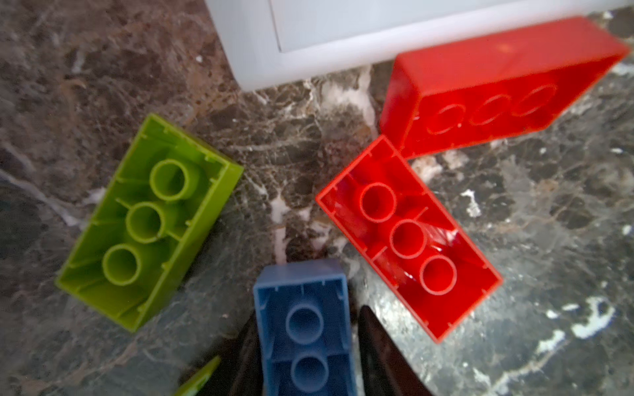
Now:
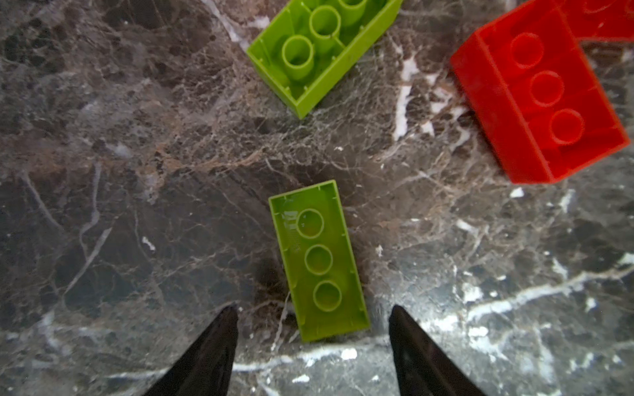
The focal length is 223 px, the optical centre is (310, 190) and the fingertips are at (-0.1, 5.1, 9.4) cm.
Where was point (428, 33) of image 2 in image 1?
[290, 165]
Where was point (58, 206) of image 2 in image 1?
out of view
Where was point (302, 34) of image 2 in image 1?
[123, 242]
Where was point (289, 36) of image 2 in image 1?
[108, 247]
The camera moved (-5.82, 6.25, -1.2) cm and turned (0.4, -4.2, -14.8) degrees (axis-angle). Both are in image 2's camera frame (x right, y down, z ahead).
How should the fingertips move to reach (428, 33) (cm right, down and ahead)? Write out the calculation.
In image 1: (290, 165)
Lens distortion: small
Corrected for the turn = (290, 165) rotated by (-0.4, 4.2, 14.8) degrees = (313, 164)
Disparity in y = 164 − 33 = 131 px
Pixels from centre = 164 − 190 = -26 px
Depth = (focal length × move down − pixels from centre × move ahead) / disparity = (223 × 6.25 − (-26) × (-1.2)) / 131 = (1393.75 − 31.2) / 131 = 1362.55 / 131 = 10.4 cm
Right of the camera ≈ 5.5 cm
Down from the camera ≈ -6.9 cm
Offset = (right, down, depth) − fingertips = (5.5, -6.9, 10.4) − (-0.1, 5.1, 9.4) = (5.6, -12.0, 1.0) cm
Between the fingers? no
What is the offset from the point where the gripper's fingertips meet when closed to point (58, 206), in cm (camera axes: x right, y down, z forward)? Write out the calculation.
In image 1: out of view, so can't triangulate
Depth by eye ≈ 12.4 cm
Right of the camera = (x − centre x) × depth / focal length = (58 − 310) × 12.4 / 223 = -14.0 cm
Down from the camera = (y − centre y) × depth / focal length = (206 − 190) × 12.4 / 223 = 0.9 cm
Offset = (right, down, depth) − fingertips = (-14.0, 0.9, 12.4) − (-0.1, 5.1, 9.4) = (-13.9, -4.2, 3.0) cm
Between the fingers? no
